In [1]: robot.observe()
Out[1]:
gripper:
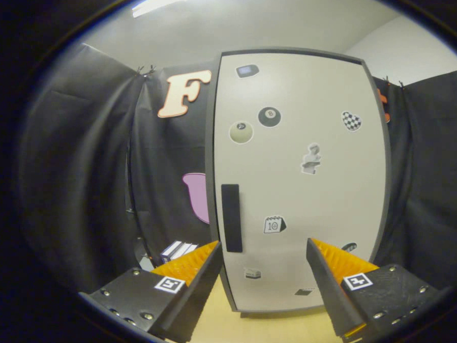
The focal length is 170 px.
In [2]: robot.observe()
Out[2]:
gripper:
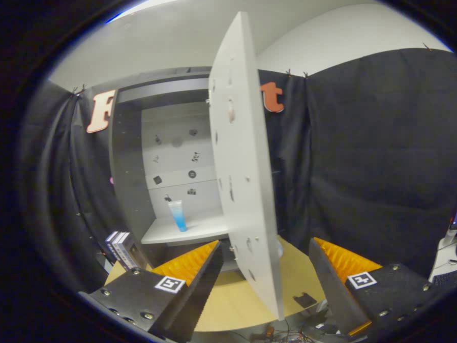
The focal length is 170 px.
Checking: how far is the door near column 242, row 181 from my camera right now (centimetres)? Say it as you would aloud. Twenty-two centimetres.
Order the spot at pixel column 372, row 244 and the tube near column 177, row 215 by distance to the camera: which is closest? The tube near column 177, row 215.
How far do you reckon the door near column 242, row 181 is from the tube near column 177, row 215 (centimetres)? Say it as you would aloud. Thirty-seven centimetres.
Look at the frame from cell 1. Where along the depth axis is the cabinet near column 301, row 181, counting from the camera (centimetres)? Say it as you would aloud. Twenty-six centimetres.
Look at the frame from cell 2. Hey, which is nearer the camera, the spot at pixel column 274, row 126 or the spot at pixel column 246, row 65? The spot at pixel column 246, row 65.
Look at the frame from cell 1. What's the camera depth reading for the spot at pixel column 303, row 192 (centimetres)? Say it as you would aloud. Twenty-six centimetres.
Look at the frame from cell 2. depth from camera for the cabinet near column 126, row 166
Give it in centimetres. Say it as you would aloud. Fifty-four centimetres.
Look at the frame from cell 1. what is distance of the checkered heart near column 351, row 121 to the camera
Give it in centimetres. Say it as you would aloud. Twenty-four centimetres.
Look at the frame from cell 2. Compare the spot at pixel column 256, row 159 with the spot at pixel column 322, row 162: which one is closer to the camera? The spot at pixel column 256, row 159.
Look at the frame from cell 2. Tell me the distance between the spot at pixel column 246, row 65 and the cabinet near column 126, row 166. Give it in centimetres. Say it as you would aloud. Fifty-seven centimetres.
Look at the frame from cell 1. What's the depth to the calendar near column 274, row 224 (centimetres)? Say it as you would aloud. Twenty-eight centimetres.
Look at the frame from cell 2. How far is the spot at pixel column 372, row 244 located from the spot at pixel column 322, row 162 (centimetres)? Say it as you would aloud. Seventy-six centimetres.
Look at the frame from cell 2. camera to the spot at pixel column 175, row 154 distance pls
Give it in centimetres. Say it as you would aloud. Seventy-eight centimetres.
